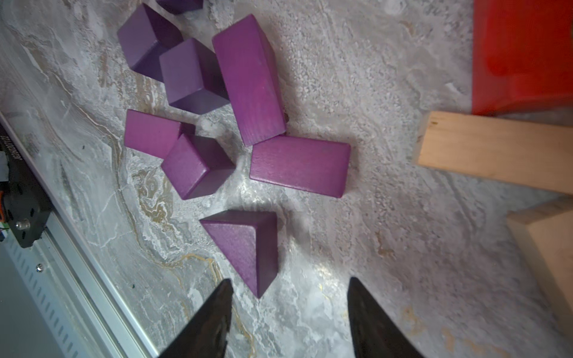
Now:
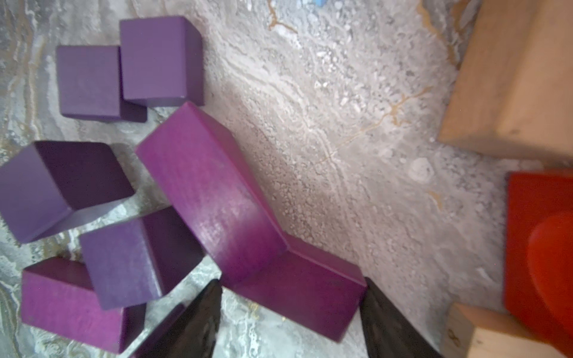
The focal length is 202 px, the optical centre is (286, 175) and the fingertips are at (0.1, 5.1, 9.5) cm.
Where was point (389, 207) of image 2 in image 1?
[368, 41]
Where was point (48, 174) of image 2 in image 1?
[151, 28]
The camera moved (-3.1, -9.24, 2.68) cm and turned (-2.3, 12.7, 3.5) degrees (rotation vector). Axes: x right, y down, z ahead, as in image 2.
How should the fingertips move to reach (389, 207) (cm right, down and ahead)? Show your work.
Match in image 1: (368, 41)
Lens distortion: small
Corrected for the turn = (368, 41) rotated by (2.3, -12.7, -3.5) degrees = (313, 34)
Disparity in y = 34 - 207 = -173 px
Pixels from centre = 34 - 175 = -141 px
Depth = (focal length × move down - pixels from centre × move ahead) / disparity = (202 × (-9.24) - (-141) × 2.68) / (-173) = (-1866.48 - (-377.88)) / (-173) = -1488.6 / (-173) = 8.6 cm
Right of the camera = (x - centre x) × depth / focal length = (389 - 286) × 8.6 / 202 = 4.4 cm
Down from the camera = (y - centre y) × depth / focal length = (207 - 175) × 8.6 / 202 = 1.4 cm
Offset = (right, down, depth) - fingertips = (4.4, 1.4, 8.6) - (0.1, 5.1, 9.5) = (4.3, -3.7, -0.9) cm
Between the fingers? no
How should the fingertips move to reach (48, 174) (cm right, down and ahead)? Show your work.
Match in image 1: (151, 28)
Lens distortion: small, but non-square pixels can throw off triangulation
Depth ≈ 7.7 cm
Right of the camera = (x - centre x) × depth / focal length = (48 - 286) × 7.7 / 202 = -9.1 cm
Down from the camera = (y - centre y) × depth / focal length = (174 - 175) × 7.7 / 202 = 0.0 cm
Offset = (right, down, depth) - fingertips = (-9.1, 0.0, 7.7) - (0.1, 5.1, 9.5) = (-9.2, -5.1, -1.8) cm
Between the fingers? no
